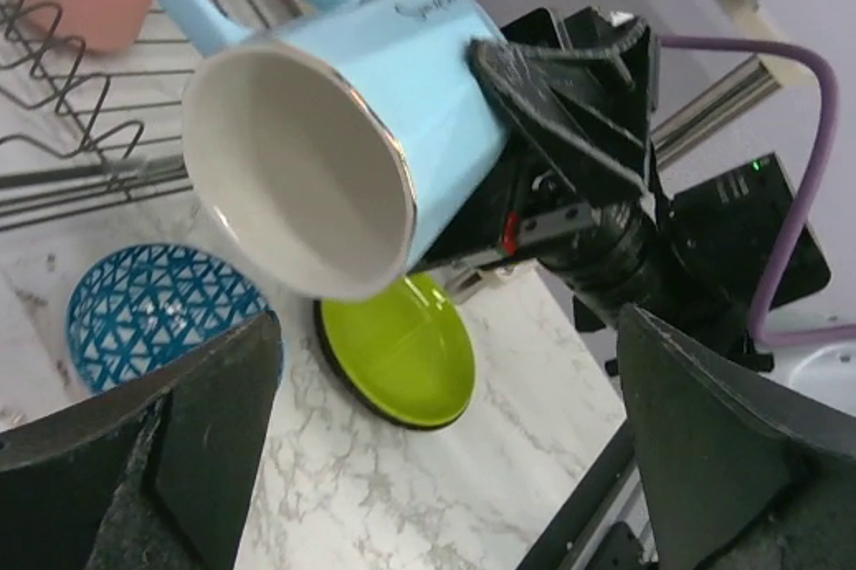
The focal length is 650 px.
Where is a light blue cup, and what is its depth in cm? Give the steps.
Location: (342, 133)
Opposite edges: (185, 88), (487, 174)
Apparent size = √((487 − 185)² + (174 − 88)²) = 314 px
Physical size ≈ 9.6 cm
Depth = focal length × physical size ÷ apparent size = 650 × 9.6 ÷ 314 = 19.9 cm
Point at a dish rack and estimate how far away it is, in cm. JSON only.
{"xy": [38, 129], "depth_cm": 41.8}
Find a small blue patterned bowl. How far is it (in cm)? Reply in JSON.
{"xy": [149, 303], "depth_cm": 38.3}
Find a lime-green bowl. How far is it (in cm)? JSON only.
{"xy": [399, 347], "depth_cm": 52.3}
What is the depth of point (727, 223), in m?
0.30
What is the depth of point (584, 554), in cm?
54.9
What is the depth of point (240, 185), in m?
0.21
